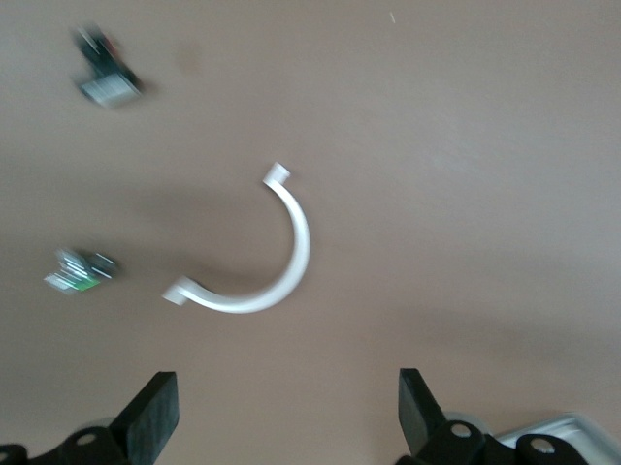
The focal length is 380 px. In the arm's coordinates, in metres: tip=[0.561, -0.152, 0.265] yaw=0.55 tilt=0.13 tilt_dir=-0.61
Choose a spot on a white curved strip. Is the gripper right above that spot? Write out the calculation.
White curved strip: pixel (184, 290)
Spot straight below the gripper: (291, 241)
Error right in the image ~ -0.119 m
Error up in the image ~ -0.048 m
Image right, in the arm's axes = (cos(yaw), sin(yaw)) = (cos(0.55), sin(0.55)) = (0.853, 0.523)
Image up, in the arm's axes = (-sin(yaw), cos(yaw)) = (-0.523, 0.853)
Move = error right * image right + error up * image up = -0.119 * (0.853, 0.523) + (-0.048) * (-0.523, 0.853) = (-0.076, -0.103) m
New position = tip + move = (0.561, -0.152) + (-0.076, -0.103) = (0.485, -0.255) m
Length of the move = sqrt((-0.076)**2 + (-0.103)**2) = 0.128 m
Lined up (within 0.02 m)? 0.128 >= 0.02, so no
